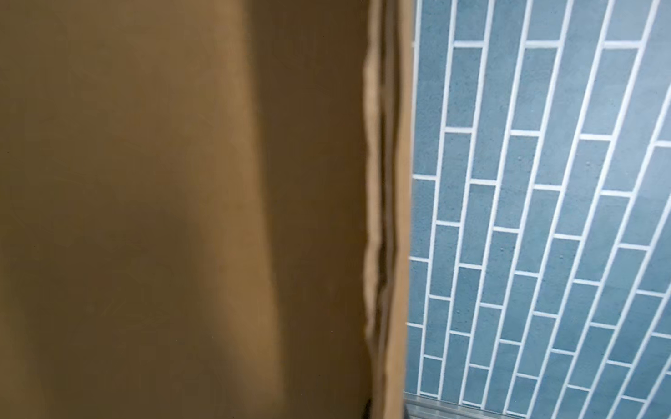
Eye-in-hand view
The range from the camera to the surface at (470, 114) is 38.9cm.
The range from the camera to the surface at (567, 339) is 42.7cm.
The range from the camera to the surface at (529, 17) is 33.8cm.
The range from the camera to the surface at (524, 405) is 49.3cm.
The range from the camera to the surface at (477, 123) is 38.9cm.
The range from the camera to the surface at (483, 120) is 38.5cm.
